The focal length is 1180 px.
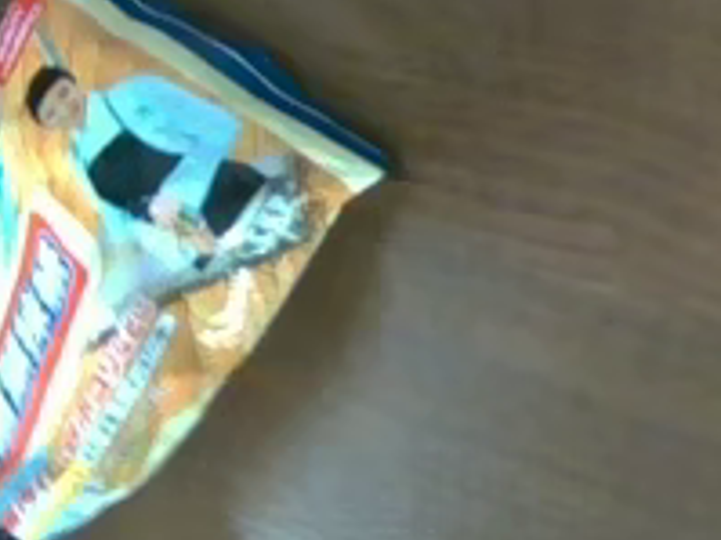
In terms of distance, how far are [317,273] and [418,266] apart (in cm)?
3.3

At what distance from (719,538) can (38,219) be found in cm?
20.9

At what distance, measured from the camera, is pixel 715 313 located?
0.291m

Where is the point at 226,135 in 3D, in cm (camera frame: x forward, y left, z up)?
(33.0, 3.4, 3.7)

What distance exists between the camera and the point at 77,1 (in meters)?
0.361

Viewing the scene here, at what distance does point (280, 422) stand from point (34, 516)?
0.069 metres

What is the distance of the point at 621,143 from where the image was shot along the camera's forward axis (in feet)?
0.988

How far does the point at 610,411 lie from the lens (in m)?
0.308

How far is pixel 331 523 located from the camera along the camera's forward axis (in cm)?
35.4

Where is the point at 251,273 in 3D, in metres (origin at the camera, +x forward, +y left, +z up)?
(0.330, 0.027, 0.000)

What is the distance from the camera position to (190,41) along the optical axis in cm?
35.5

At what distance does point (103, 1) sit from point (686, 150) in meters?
0.179

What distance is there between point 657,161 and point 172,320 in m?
0.136

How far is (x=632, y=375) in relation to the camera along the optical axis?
0.304m

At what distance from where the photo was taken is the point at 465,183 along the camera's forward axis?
325 millimetres

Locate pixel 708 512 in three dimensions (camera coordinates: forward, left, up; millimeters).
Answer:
(296, -89, -62)

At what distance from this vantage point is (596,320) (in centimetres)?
30.8

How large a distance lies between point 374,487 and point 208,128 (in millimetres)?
111
